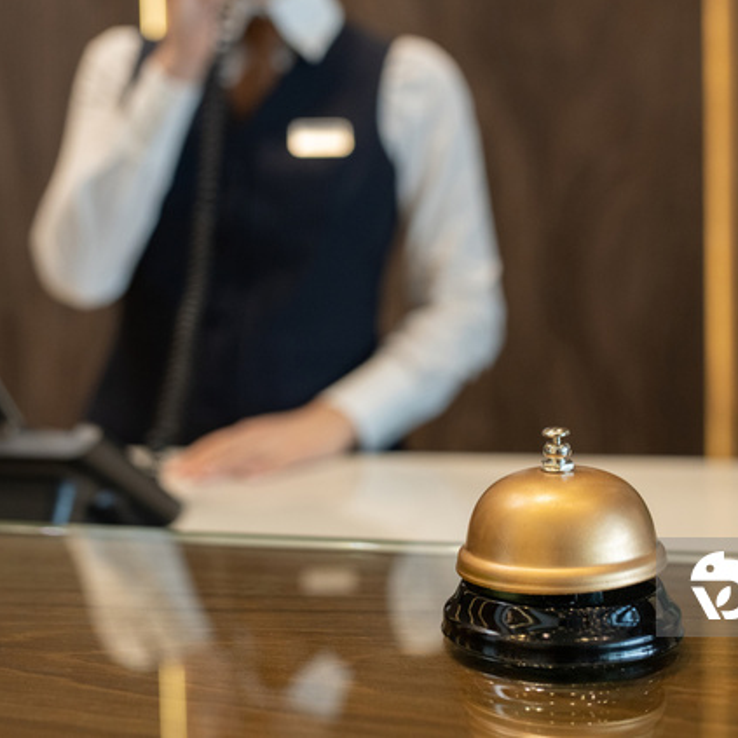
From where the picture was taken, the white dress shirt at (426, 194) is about 155 cm away.
